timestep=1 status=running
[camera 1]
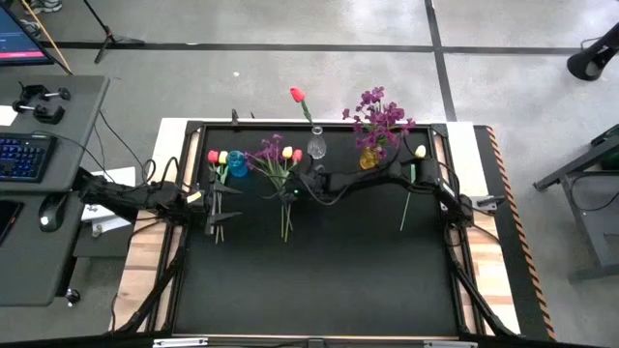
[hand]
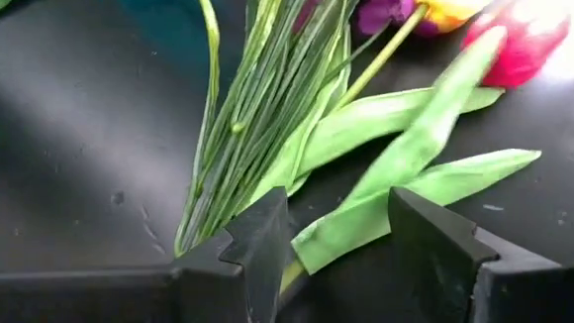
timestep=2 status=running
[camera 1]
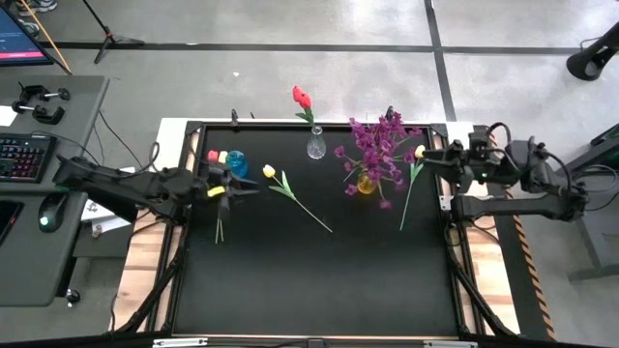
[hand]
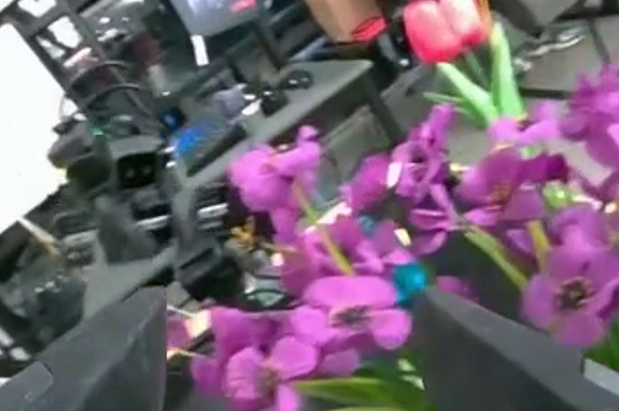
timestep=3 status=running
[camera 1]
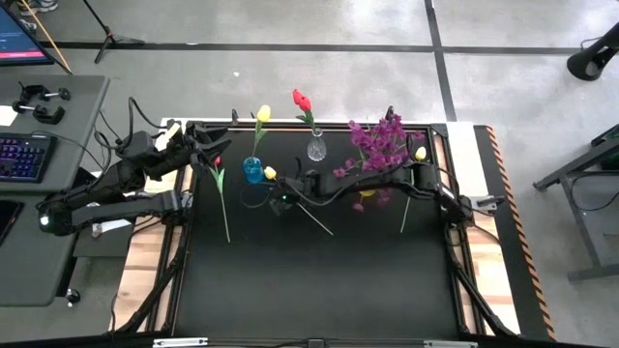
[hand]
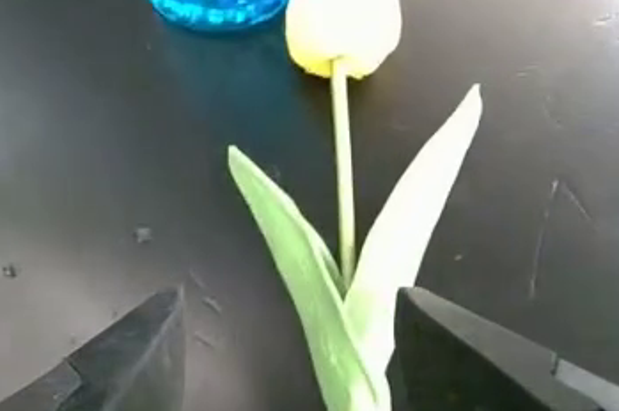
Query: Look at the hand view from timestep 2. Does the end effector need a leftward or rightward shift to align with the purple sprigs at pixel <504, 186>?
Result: right
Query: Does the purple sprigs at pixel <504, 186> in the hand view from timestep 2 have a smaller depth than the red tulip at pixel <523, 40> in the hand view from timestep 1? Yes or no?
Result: no
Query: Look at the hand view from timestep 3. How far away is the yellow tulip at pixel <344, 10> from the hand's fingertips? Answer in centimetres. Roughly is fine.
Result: 10
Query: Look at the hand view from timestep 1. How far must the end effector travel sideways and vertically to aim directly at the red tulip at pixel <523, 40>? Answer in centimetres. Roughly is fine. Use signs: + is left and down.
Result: (-6, -5)
